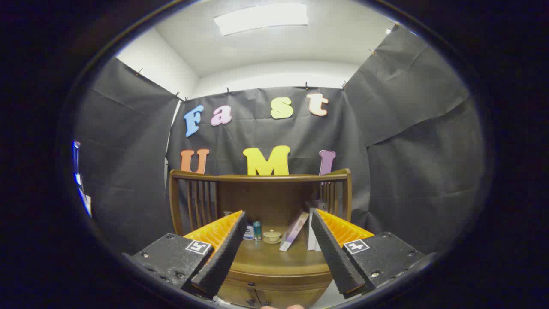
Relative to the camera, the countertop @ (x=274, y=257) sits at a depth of 40.1 cm.
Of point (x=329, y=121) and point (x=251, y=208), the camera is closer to point (x=251, y=208).
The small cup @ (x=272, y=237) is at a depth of 52.2 cm.
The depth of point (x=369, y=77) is 69.4 cm.
